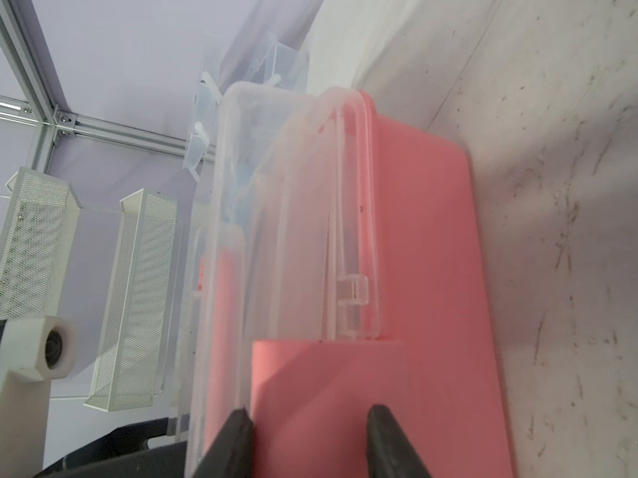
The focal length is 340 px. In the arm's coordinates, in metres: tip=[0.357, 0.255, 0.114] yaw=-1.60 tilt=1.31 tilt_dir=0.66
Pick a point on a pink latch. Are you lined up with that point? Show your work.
Pink latch: pixel (316, 382)
Where the gripper would land if lowered vertically: (549, 417)
Error right in the picture ≈ 0.010 m, ignoring height (the point only appears left of the landing spot because of the viewpoint)
Error up in the picture ≈ 0.010 m
Picture right, in the arm's axes = (cos(yaw), sin(yaw)) = (cos(-1.60), sin(-1.60)) = (-0.029, -1.000)
Picture up, in the arm's axes = (-sin(yaw), cos(yaw)) = (1.000, -0.029)
Move = error right × picture right + error up × picture up = 0.010 × (-0.029, -1.000) + 0.010 × (1.000, -0.029) = (0.010, -0.010) m
New position = tip + move = (0.357, 0.255) + (0.010, -0.010) = (0.367, 0.245) m
Length of the move = √(0.010² + (-0.010)²) = 0.014 m
Lined up (within 0.02 m)? 0.014 < 0.02, so yes
